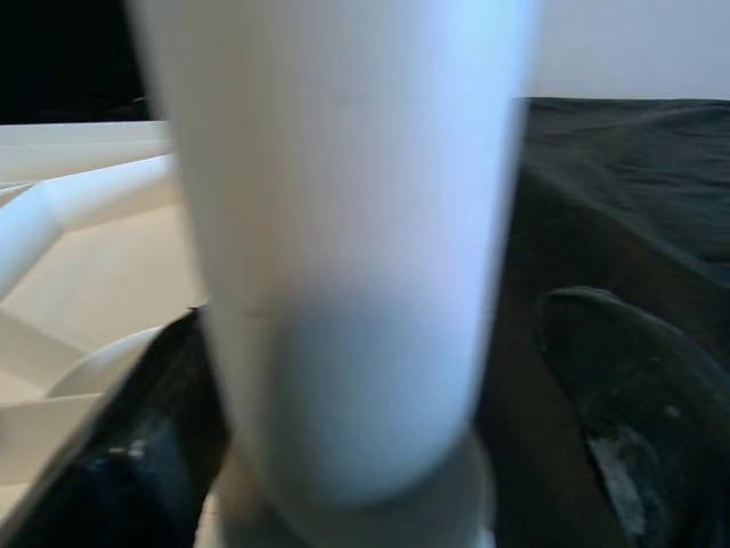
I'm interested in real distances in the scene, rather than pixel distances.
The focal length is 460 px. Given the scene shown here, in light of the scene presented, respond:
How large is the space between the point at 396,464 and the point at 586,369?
38 mm

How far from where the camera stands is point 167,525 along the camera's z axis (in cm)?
6.3

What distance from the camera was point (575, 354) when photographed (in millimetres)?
83

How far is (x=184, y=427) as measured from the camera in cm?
6.5

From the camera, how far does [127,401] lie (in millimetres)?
63

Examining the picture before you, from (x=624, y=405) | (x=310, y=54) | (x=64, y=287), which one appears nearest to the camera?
(x=310, y=54)

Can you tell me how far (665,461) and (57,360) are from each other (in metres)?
0.20

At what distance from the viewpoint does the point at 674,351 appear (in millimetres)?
67

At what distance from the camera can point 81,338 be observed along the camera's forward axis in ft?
0.62

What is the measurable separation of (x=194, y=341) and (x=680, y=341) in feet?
0.24

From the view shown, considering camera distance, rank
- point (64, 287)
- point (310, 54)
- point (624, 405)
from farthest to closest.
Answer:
point (64, 287), point (624, 405), point (310, 54)

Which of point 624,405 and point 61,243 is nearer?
point 624,405

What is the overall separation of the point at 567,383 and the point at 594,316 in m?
0.01

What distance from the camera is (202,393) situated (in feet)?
0.22

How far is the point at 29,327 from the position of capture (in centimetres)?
19.7

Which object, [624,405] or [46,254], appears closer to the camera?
[624,405]

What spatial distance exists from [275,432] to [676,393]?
0.184 ft

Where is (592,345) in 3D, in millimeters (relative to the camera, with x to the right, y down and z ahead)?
(40, 13, 80)

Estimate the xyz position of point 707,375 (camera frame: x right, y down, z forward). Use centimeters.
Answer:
(4.7, 1.5, 6.3)

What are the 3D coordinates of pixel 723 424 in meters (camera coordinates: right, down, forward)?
(0.045, 0.019, 0.057)

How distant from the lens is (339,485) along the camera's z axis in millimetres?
64

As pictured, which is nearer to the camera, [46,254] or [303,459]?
[303,459]
